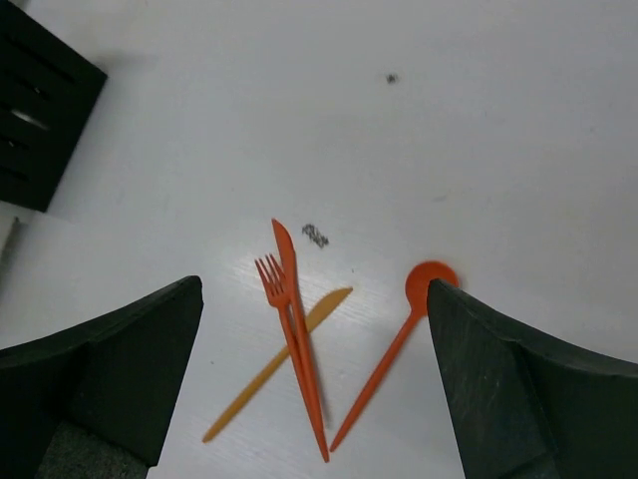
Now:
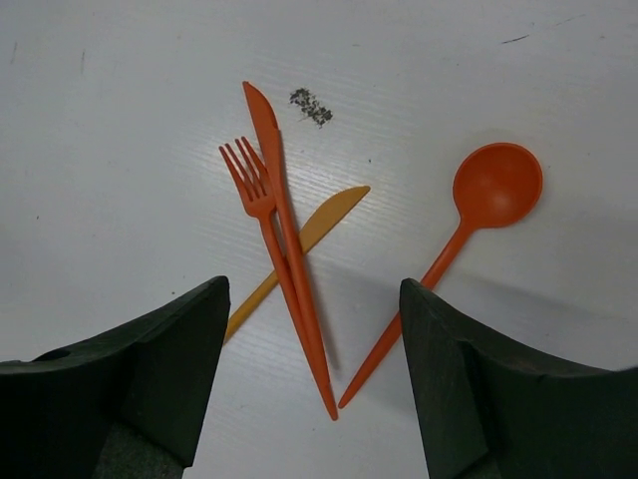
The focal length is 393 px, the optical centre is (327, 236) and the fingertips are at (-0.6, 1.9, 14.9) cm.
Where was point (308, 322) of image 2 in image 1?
[308, 383]
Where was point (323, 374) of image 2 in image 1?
[318, 423]
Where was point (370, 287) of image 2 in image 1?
[352, 358]
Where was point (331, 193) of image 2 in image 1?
[327, 292]
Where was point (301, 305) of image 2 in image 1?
[304, 369]
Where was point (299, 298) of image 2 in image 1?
[303, 364]
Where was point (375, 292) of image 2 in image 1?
[355, 362]
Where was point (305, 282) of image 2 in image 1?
[308, 352]
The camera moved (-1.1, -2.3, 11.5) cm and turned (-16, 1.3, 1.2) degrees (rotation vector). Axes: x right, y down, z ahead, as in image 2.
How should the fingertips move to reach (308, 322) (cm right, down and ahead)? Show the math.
Same point in image 1: (308, 383)
Lens distortion: small
Without the rotation = (308, 383) rotated by (16, -1.3, -1.2) degrees = (302, 268)
Parallax in y = 268 - 322 = -54 px
Pixels from centre = 268 - 236 = 32 px
Depth = (focal length * move down - pixels from centre * move ahead) / parallax = (393 * (-2.3) - 32 * 11.5) / (-54) = (-903.9 - 368) / (-54) = -1271.9 / (-54) = 23.6 cm
Right of the camera = (x - centre x) * depth / focal length = (308 - 327) * 23.6 / 393 = -1.1 cm
Down from the camera = (y - centre y) * depth / focal length = (322 - 236) * 23.6 / 393 = 5.2 cm
Offset = (right, down, depth) - fingertips = (-1.1, 5.2, 23.6) - (-0.6, 1.9, 14.9) = (-0.5, 3.3, 8.7) cm
Would the fingertips close on that exact spot? no
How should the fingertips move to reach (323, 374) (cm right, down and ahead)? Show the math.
Same point in image 1: (318, 423)
Lens distortion: small
Without the rotation = (318, 423) rotated by (16, -1.3, -1.2) degrees = (313, 302)
Parallax in y = 302 - 374 = -72 px
Pixels from centre = 302 - 236 = 66 px
Depth = (focal length * move down - pixels from centre * move ahead) / parallax = (393 * (-2.3) - 66 * 11.5) / (-72) = (-903.9 - 759) / (-72) = -1662.9 / (-72) = 23.1 cm
Right of the camera = (x - centre x) * depth / focal length = (323 - 327) * 23.1 / 393 = -0.2 cm
Down from the camera = (y - centre y) * depth / focal length = (374 - 236) * 23.1 / 393 = 8.1 cm
Offset = (right, down, depth) - fingertips = (-0.2, 8.1, 23.1) - (-0.6, 1.9, 14.9) = (0.4, 6.2, 8.2) cm
Would the fingertips close on that exact spot? no
